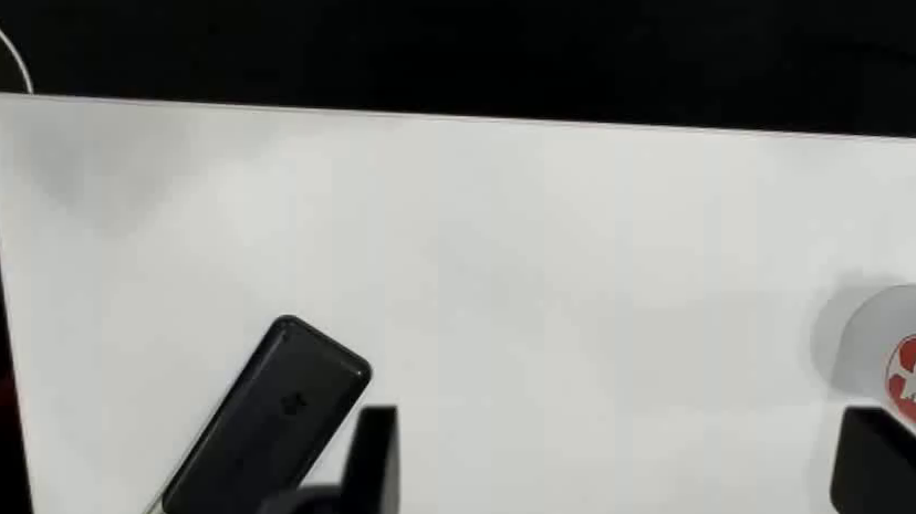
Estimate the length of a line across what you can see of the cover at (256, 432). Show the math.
True size ≈ 8.3 cm
Opposite edges: (219, 407), (308, 467)
Size in pixels = √((308 - 219)² + (467 - 407)²) = 107 px
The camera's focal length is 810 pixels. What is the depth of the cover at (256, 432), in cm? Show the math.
Distance = focal length · true size / size in pixels = 810 · 8.3 / 107 = 62.8 cm
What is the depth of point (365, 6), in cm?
128.1
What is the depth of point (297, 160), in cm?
57.0
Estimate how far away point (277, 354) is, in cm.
60.7
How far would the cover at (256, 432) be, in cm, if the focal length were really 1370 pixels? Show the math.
Distance = focal length · true size / size in pixels = 1370 · 8.3 / 107 = 106.3 cm
